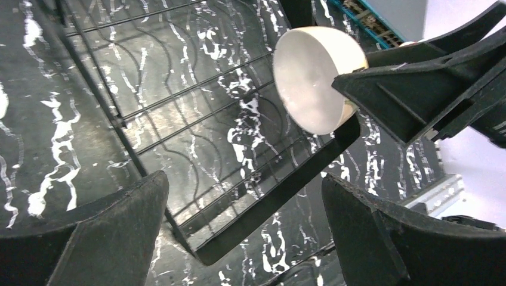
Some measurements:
- In this image, is the beige bowl at <318, 53> less than 0.2m from the tips of the fingers? Reply YES or NO.
- YES.
